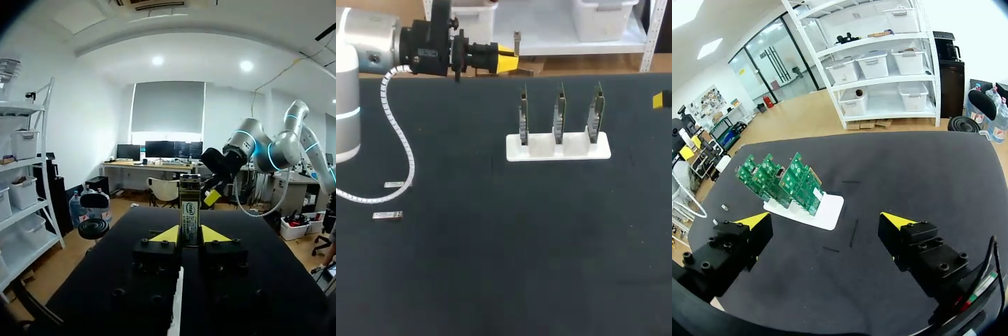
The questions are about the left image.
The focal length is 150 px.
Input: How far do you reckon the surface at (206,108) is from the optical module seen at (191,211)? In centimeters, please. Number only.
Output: 320.9
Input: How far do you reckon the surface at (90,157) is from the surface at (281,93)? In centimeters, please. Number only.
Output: 423.4
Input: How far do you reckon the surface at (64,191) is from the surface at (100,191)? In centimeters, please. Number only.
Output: 52.5
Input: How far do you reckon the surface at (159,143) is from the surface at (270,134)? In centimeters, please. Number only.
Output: 236.2
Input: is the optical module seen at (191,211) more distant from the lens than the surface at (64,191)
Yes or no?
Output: no
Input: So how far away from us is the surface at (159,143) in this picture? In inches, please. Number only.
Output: 119.7
